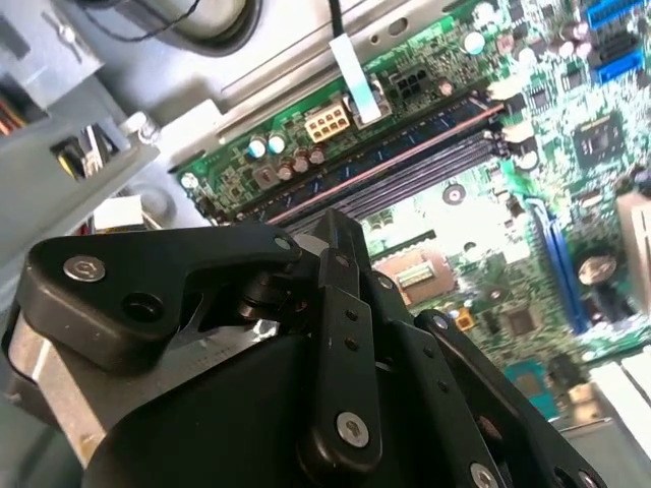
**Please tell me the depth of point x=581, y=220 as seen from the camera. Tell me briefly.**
21.8 cm or so.

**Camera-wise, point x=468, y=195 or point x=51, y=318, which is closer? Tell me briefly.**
Point x=51, y=318 is closest.

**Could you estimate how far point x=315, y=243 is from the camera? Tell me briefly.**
About 13.2 cm from the camera.

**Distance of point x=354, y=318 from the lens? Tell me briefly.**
Roughly 9.2 cm from the viewpoint.

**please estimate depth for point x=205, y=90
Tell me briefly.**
Somewhere near 20.0 cm.

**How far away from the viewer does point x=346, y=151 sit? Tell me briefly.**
That's 19.6 cm.

